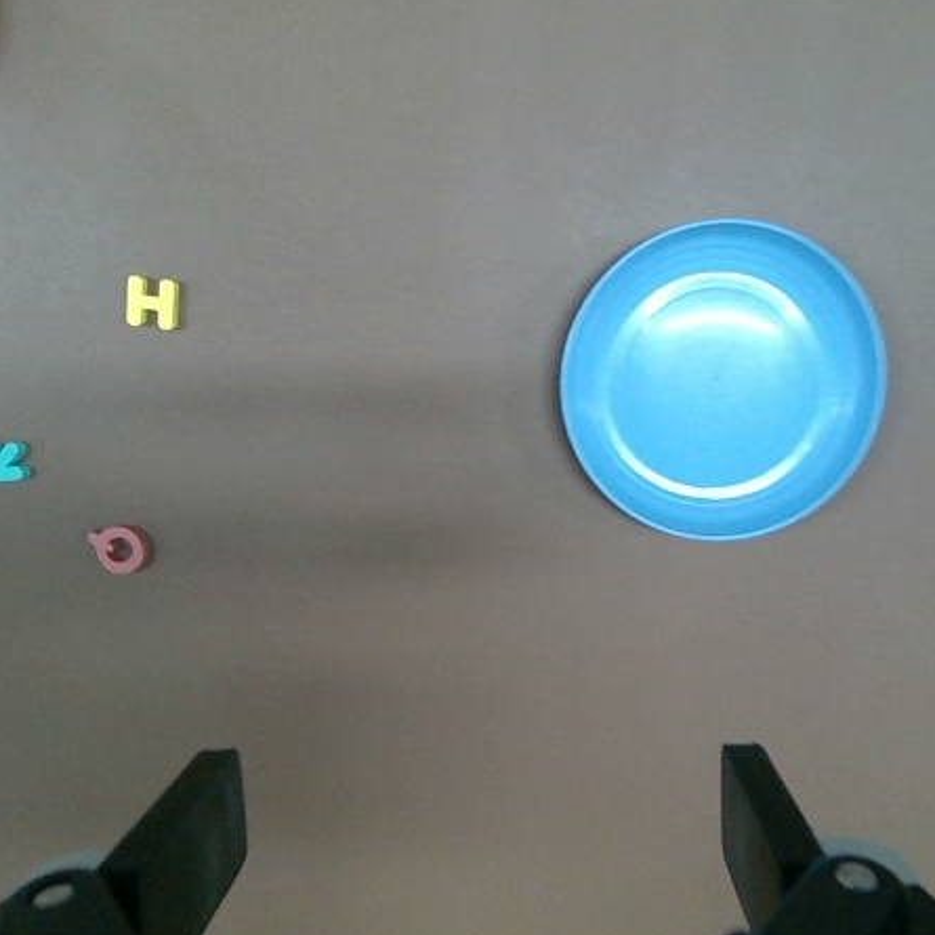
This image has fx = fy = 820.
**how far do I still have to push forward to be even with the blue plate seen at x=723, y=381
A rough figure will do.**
That'd be 36cm.

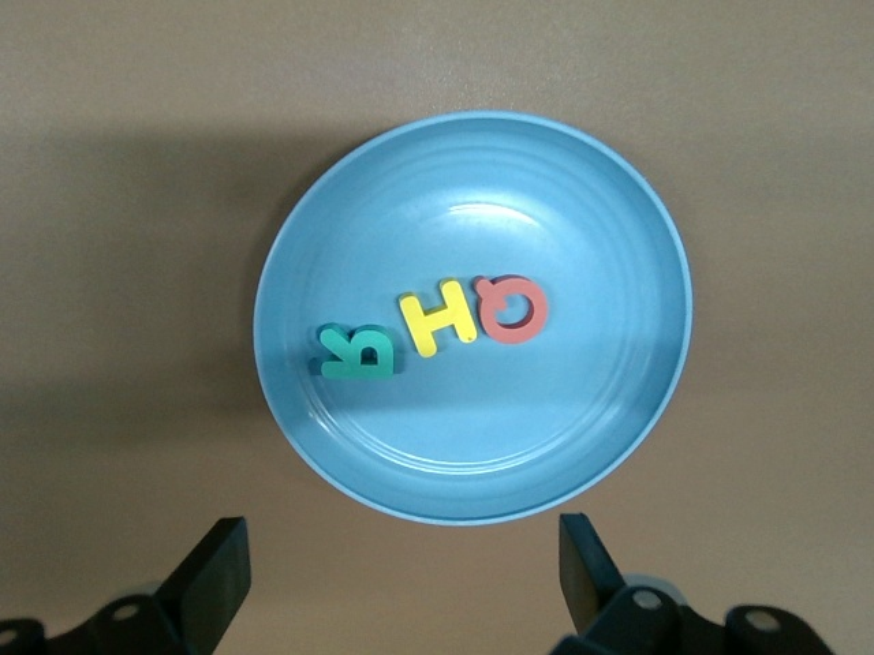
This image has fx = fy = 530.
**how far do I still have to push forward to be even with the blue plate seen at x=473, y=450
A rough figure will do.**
That'd be 11cm.

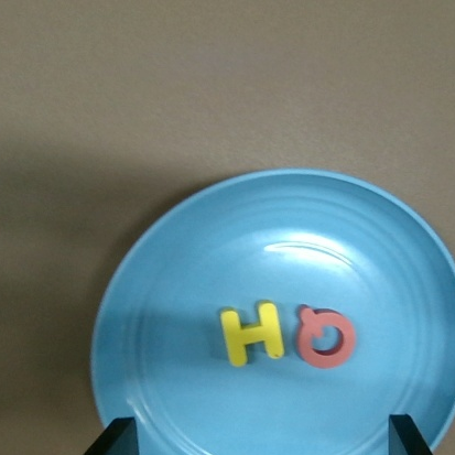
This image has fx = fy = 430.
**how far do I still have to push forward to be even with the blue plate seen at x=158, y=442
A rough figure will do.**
That'd be 6cm.

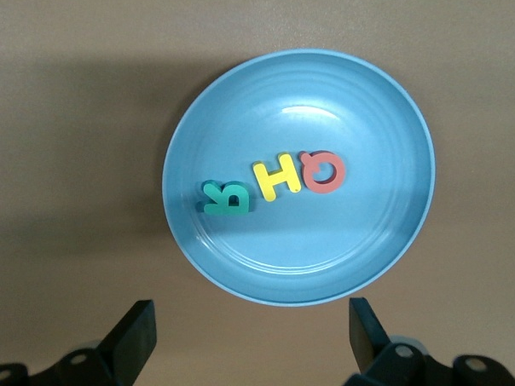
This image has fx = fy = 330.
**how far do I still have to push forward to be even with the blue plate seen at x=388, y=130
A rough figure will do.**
That'd be 9cm.

